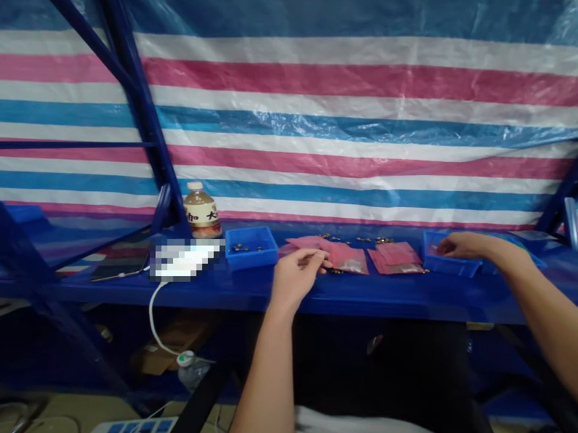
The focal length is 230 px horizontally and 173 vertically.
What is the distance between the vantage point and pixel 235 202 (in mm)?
793

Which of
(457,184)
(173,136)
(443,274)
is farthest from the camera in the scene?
(173,136)

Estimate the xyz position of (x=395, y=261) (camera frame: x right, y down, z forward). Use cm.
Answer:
(22.0, 12.4, 43.8)

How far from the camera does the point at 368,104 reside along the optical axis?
0.546 meters

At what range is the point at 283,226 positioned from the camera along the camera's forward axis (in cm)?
77.9

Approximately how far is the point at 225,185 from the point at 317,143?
0.336m

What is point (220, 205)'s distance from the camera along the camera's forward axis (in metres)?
0.813

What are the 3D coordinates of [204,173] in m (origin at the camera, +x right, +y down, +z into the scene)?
(-0.251, -0.172, 0.756)

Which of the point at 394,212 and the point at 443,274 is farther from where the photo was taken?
the point at 394,212

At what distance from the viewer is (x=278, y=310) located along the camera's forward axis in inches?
12.01

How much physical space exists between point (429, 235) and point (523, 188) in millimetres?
372

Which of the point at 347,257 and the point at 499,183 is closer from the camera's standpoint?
the point at 347,257

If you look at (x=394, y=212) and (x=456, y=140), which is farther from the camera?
(x=394, y=212)

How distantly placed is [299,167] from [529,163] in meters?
0.635

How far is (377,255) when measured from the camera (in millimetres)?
479

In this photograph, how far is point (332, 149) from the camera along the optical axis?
2.002ft

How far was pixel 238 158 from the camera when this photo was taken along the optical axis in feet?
2.307

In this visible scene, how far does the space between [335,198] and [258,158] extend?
0.271 metres

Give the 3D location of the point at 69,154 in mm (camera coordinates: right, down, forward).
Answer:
(-678, -254, 849)

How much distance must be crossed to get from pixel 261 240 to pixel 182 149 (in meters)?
0.433

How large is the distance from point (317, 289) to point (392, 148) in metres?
0.498

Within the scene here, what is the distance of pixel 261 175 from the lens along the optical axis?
711mm

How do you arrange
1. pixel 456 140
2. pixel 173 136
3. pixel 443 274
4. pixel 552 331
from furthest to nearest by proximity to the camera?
pixel 173 136 > pixel 456 140 > pixel 443 274 > pixel 552 331
